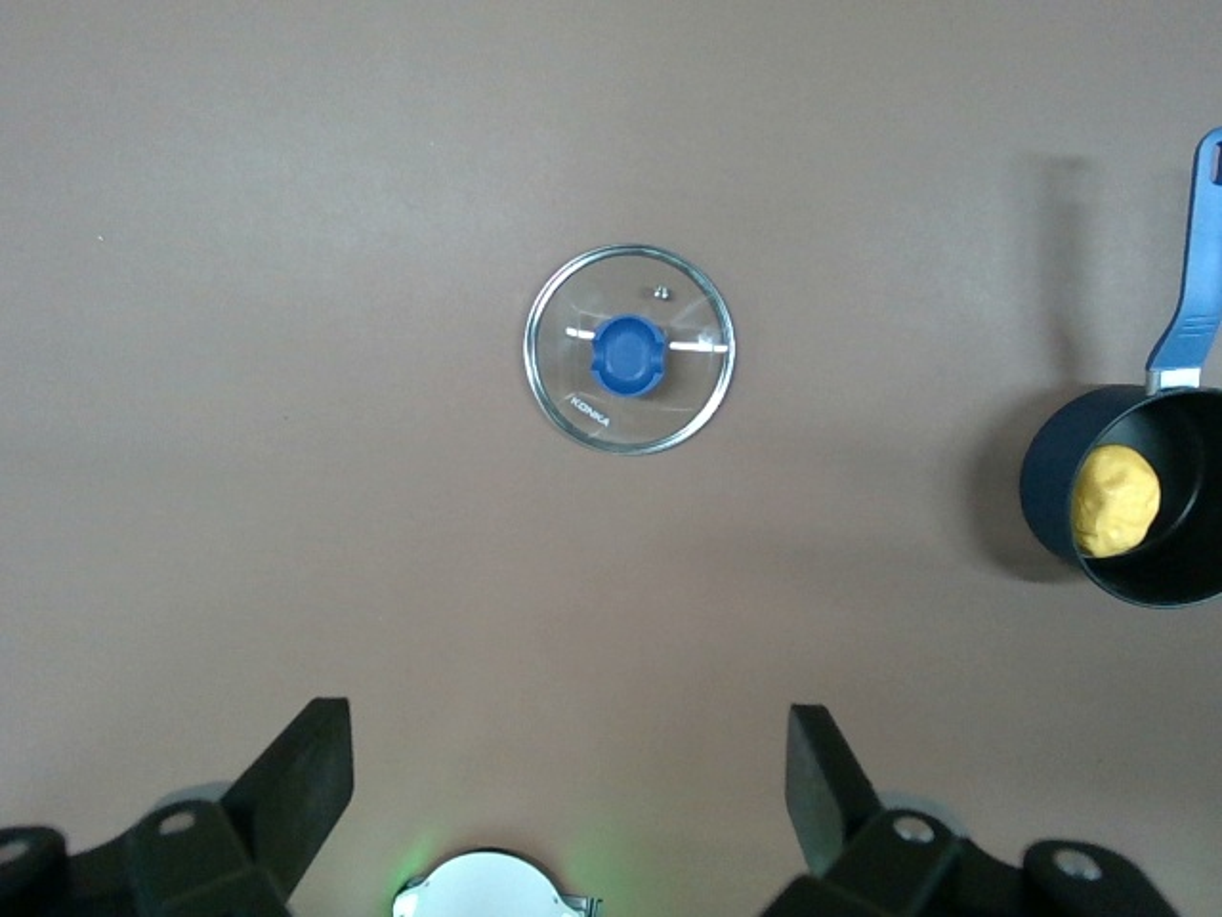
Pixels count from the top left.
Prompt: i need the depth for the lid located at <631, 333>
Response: 56.0 cm

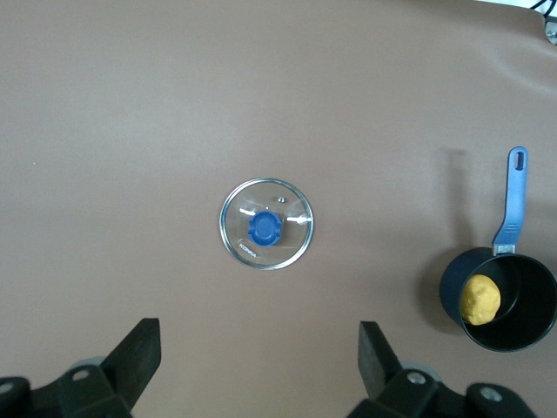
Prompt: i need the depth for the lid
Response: 57.8 cm

